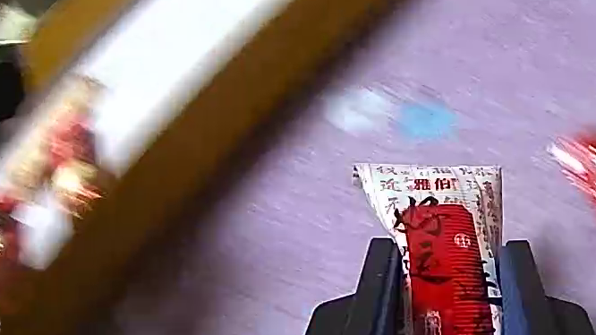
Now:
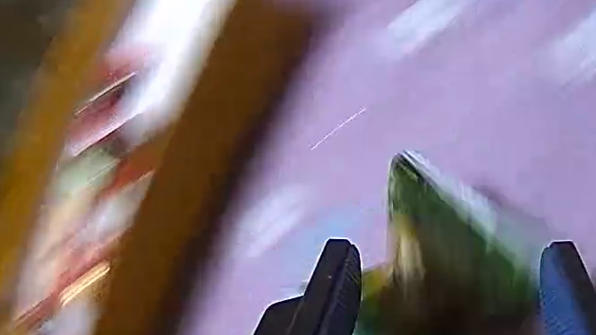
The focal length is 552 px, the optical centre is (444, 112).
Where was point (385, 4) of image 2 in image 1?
out of view
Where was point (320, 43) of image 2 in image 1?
out of view
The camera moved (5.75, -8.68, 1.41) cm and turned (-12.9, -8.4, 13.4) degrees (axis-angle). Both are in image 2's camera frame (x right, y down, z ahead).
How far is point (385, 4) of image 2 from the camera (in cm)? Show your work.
Match in image 1: out of view, so can't triangulate
Estimated depth ≈ 21.3 cm
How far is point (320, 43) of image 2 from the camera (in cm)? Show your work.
Match in image 1: out of view, so can't triangulate
Estimated depth ≈ 22.7 cm
